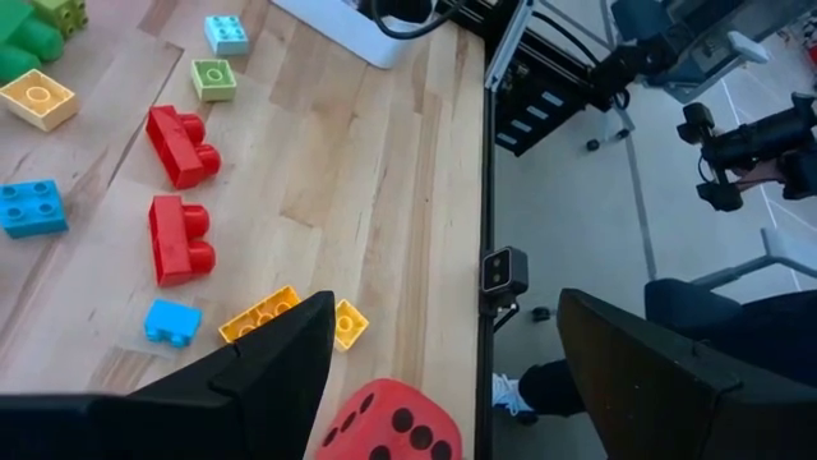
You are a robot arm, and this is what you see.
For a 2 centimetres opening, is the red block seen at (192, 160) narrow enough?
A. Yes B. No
B. No
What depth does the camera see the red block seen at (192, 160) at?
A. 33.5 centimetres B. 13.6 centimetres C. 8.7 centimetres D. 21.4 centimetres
A. 33.5 centimetres
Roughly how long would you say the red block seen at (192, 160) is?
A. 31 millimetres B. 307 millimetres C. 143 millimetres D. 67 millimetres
D. 67 millimetres
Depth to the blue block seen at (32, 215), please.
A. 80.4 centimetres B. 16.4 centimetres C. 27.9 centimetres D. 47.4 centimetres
C. 27.9 centimetres
